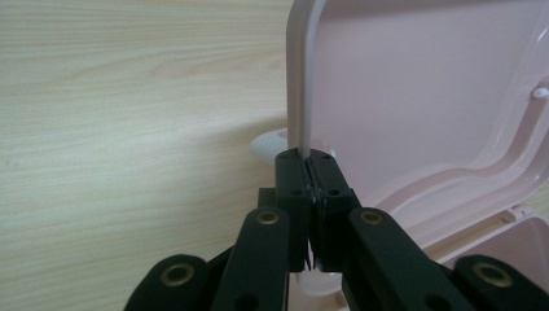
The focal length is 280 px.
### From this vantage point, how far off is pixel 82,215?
Its depth is about 231 mm.

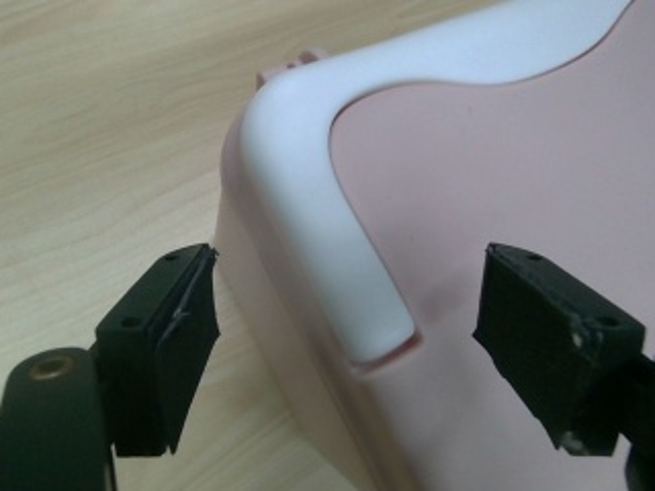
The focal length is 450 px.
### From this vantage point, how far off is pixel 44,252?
Its depth is about 225 mm.

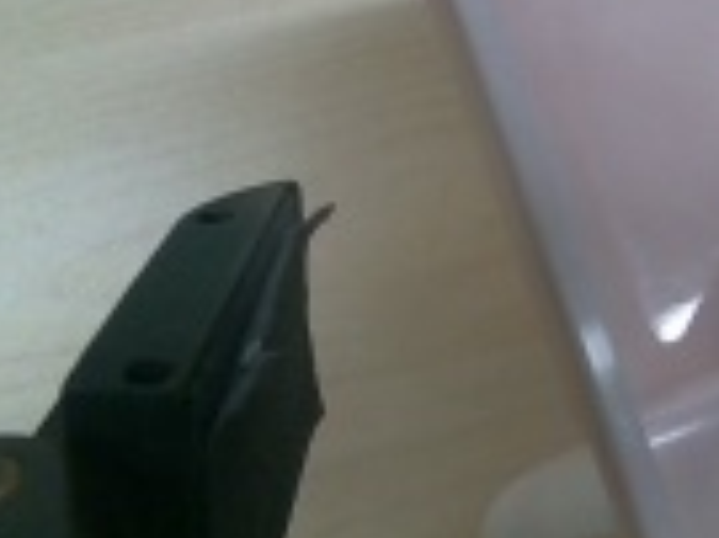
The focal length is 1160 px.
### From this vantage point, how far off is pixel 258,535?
Its depth is about 85 mm.

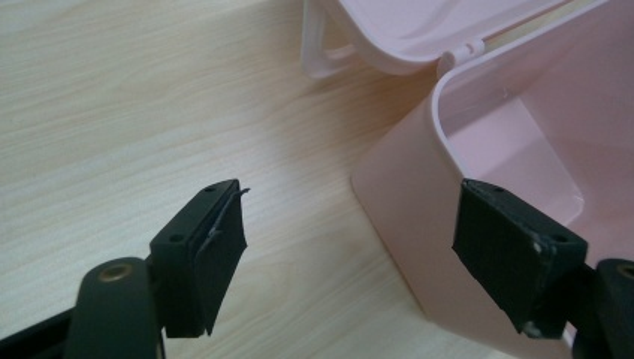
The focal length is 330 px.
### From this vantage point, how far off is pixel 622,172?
Its depth is about 273 mm.

